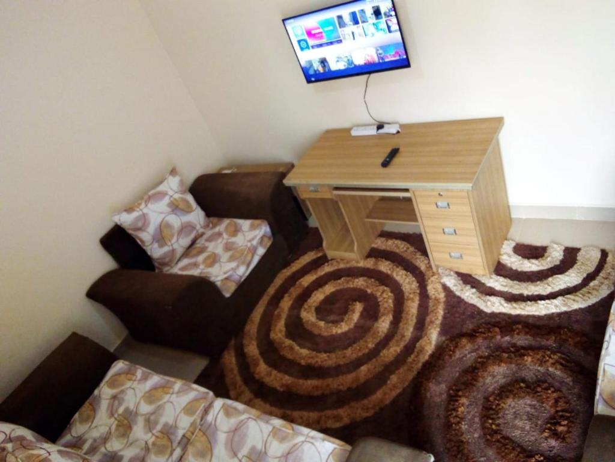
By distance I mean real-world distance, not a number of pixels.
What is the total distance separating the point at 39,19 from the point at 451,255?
2623 millimetres

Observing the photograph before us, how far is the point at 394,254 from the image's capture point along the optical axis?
2.79 m

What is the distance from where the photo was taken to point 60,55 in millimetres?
2572

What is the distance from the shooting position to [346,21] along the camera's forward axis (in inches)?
87.7

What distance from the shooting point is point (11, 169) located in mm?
2383

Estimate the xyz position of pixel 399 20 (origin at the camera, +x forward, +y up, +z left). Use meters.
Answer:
(2.22, 1.05, -0.46)

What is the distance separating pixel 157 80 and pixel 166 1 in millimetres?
522

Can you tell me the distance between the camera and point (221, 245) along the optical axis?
9.40 feet

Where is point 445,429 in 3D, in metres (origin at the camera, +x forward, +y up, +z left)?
(1.85, -0.83, -0.58)

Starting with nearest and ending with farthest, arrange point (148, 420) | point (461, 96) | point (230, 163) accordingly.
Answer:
1. point (148, 420)
2. point (461, 96)
3. point (230, 163)

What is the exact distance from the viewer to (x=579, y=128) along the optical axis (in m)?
2.14

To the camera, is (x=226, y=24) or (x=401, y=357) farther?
(x=226, y=24)

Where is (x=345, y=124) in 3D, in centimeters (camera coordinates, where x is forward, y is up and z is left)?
(286, 69, -24)

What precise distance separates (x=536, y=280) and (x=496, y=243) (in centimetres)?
27

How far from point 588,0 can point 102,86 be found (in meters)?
2.63

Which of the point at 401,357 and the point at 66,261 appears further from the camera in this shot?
the point at 66,261

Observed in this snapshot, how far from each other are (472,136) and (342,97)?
2.82 ft

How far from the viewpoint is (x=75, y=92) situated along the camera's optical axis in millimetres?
2654

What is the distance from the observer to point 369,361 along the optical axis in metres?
2.26

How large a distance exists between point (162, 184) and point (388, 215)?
1486 mm

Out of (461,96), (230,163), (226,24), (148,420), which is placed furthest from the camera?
(230,163)

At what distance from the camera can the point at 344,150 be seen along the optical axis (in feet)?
8.66
